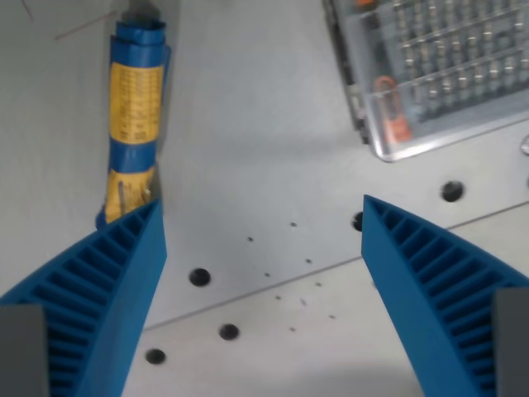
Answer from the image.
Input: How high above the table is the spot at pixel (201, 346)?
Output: Its height is 0.000 meters.
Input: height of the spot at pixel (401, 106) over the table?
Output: It's 0.019 meters up.
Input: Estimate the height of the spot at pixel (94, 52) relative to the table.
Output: Its height is 0.000 meters.
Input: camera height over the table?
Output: It's 0.349 meters up.
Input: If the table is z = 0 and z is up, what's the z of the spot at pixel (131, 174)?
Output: It's 0.035 meters up.
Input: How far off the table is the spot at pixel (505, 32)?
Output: Its height is 0.016 meters.
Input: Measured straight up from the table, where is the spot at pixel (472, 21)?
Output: It's 0.015 meters up.
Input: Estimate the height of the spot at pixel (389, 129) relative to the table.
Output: It's 0.020 meters up.
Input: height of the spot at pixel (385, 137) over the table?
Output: It's 0.020 meters up.
